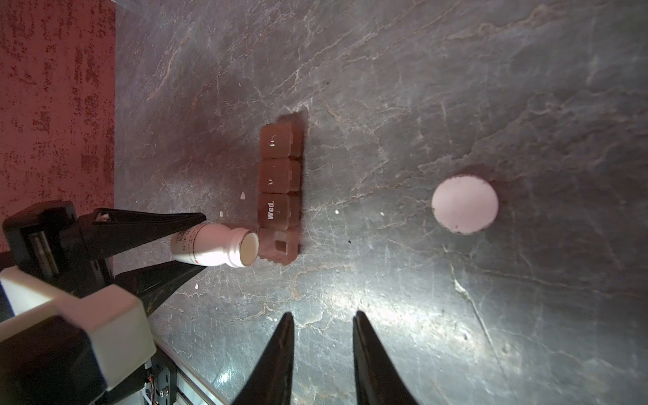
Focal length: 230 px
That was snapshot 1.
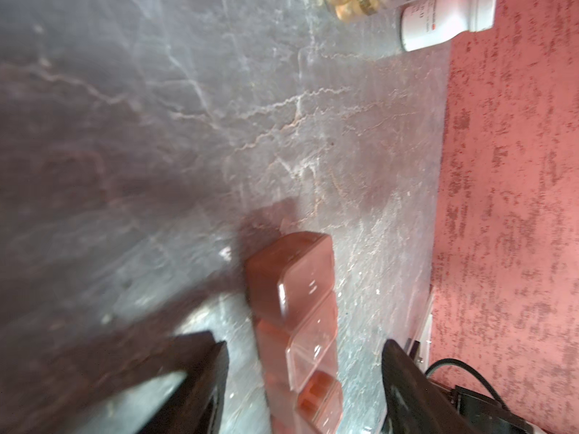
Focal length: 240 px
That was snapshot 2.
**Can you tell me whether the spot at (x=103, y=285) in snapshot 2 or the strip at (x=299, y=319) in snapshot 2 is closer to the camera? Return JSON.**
{"estimate": "spot at (x=103, y=285) in snapshot 2"}

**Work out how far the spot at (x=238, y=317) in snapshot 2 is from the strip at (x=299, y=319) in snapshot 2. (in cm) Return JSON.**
{"estimate_cm": 2.6}

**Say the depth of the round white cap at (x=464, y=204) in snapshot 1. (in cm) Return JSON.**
{"estimate_cm": 12.8}

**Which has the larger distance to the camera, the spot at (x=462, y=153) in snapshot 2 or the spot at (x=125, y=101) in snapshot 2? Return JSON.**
{"estimate": "spot at (x=462, y=153) in snapshot 2"}

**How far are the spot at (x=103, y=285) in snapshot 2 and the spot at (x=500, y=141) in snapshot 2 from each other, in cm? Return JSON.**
{"estimate_cm": 68.2}

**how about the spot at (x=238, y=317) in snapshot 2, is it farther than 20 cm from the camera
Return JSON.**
{"estimate": false}

